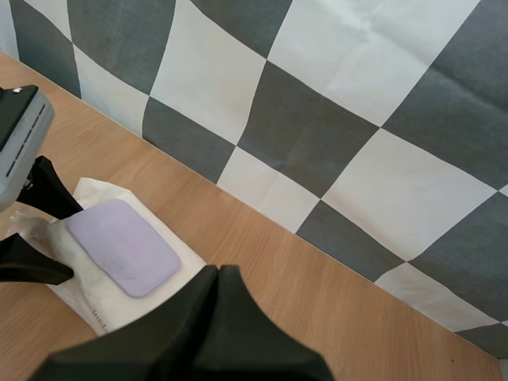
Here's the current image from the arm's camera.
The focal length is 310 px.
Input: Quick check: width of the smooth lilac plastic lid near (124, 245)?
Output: 69 mm
